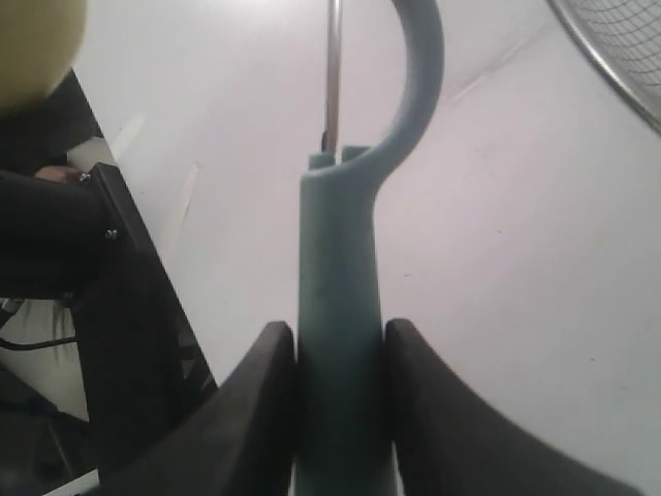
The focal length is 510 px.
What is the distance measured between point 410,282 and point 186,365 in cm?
17.7

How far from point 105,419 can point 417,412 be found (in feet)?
1.188

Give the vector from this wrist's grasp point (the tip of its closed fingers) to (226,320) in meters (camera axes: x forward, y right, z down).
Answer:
(0.201, -0.064, 0.028)

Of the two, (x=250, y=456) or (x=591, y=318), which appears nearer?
(x=250, y=456)

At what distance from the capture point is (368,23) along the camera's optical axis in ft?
1.013

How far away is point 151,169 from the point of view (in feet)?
1.292

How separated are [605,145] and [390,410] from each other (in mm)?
187

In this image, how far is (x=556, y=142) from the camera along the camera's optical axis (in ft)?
0.757

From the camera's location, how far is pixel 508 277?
0.230m

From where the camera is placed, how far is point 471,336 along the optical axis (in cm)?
23.3

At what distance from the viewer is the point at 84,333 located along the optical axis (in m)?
0.395

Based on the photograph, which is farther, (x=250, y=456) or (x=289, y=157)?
(x=289, y=157)

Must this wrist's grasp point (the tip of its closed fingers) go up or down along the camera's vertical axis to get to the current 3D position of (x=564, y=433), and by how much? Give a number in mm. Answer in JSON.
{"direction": "down", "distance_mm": 51}

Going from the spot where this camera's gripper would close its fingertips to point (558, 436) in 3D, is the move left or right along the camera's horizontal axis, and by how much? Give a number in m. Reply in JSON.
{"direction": "right", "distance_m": 0.092}

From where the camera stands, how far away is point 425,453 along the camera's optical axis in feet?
0.227

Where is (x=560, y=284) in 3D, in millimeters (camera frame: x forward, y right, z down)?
(217, 98, 25)

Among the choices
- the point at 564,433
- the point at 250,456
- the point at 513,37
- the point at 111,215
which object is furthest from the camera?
the point at 111,215

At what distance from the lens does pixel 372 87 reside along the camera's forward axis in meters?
0.296

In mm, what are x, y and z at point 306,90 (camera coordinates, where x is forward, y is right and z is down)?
(325, -15, -86)

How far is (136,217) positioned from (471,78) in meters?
0.262

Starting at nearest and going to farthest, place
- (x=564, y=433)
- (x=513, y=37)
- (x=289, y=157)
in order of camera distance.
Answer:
(x=564, y=433)
(x=513, y=37)
(x=289, y=157)

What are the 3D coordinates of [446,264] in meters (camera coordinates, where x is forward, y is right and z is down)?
(0.247, 0.057, 0.019)

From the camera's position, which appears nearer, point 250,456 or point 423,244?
point 250,456

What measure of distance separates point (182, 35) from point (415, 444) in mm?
407

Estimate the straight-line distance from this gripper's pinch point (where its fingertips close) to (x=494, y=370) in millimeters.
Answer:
131

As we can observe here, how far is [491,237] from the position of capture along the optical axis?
0.238 metres

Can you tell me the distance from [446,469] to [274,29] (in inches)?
13.41
